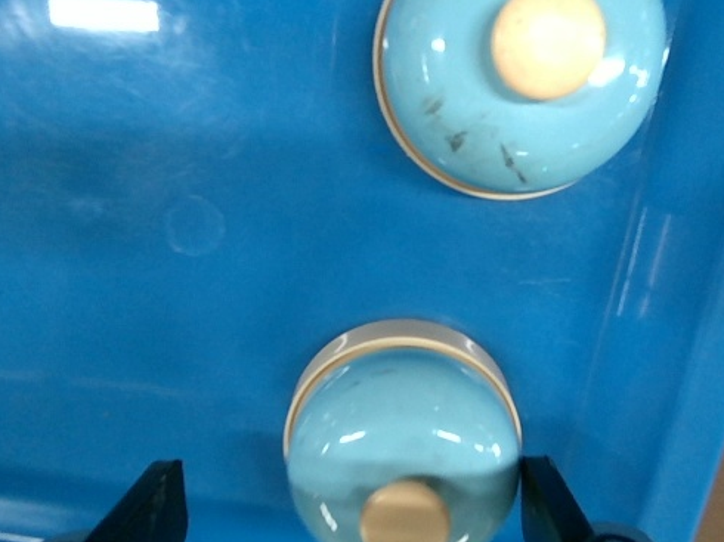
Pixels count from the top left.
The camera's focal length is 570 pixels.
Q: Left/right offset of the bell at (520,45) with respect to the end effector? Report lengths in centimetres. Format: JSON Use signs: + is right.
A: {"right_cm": 3.3}
